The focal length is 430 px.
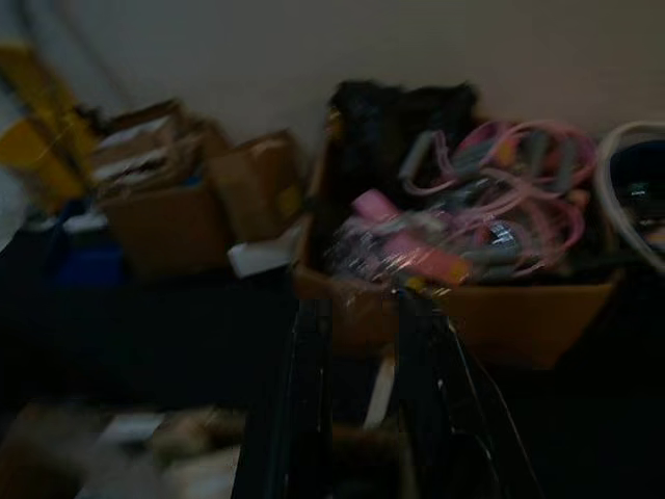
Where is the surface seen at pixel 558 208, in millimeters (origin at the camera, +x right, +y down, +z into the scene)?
(362, -70, 687)

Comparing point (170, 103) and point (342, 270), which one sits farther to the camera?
point (170, 103)

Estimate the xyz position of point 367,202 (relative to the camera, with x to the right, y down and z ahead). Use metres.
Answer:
(0.052, -0.082, 0.712)

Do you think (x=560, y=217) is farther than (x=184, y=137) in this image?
No

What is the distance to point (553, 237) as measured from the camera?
650 millimetres

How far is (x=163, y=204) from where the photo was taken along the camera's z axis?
0.941 metres

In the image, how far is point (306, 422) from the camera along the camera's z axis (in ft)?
0.213

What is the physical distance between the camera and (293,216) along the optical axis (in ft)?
3.298

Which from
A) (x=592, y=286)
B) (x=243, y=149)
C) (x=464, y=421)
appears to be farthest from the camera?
(x=243, y=149)

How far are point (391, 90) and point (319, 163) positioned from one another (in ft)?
0.646

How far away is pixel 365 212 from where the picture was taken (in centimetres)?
70.4

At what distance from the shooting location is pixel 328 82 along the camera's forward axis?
2.969 feet

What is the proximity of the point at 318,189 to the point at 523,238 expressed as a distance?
0.363m

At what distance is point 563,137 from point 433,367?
75.3 cm

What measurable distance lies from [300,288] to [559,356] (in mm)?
507

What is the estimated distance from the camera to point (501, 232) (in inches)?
26.25

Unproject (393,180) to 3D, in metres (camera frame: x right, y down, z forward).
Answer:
(0.102, -0.127, 0.761)

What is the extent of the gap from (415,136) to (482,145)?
13.6 centimetres

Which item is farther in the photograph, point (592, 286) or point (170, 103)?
point (170, 103)

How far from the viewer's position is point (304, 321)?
0.284 feet

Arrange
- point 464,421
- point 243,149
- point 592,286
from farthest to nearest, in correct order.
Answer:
point 243,149
point 592,286
point 464,421

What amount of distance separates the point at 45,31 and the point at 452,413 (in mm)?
1309

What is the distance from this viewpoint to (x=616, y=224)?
0.668 m
